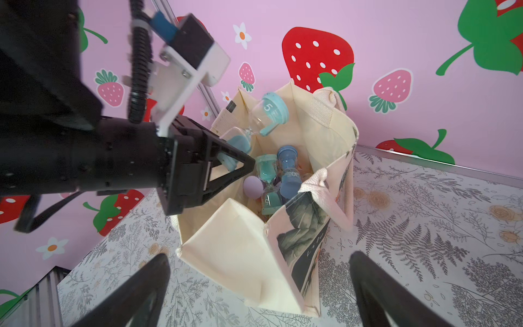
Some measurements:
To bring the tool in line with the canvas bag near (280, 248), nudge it right.
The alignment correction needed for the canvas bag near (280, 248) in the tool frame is 0.9 in right and 2.8 in down.
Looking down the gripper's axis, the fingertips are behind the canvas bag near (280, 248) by 2.7 in.
